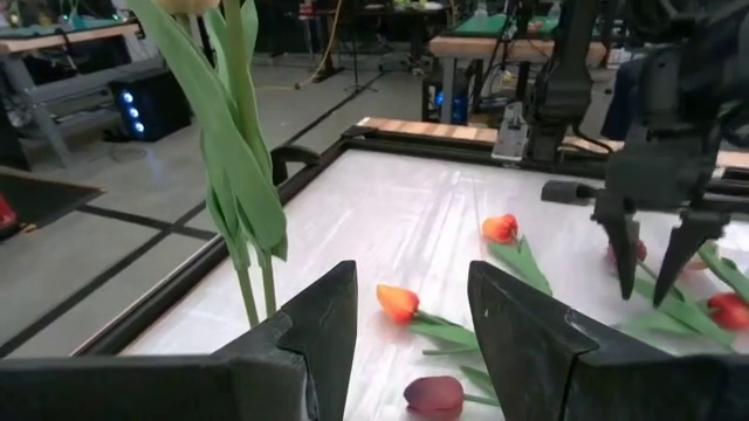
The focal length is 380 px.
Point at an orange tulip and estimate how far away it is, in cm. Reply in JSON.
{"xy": [500, 226], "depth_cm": 47.2}
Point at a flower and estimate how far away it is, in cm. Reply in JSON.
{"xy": [399, 299], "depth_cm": 36.7}
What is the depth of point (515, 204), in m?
0.559
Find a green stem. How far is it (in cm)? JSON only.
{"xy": [469, 398], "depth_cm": 30.7}
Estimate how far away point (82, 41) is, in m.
2.665
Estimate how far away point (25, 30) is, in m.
2.472
